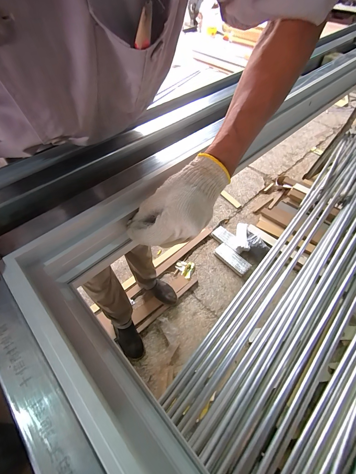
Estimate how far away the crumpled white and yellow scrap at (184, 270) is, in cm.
133.0
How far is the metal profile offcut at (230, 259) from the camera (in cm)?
135.9
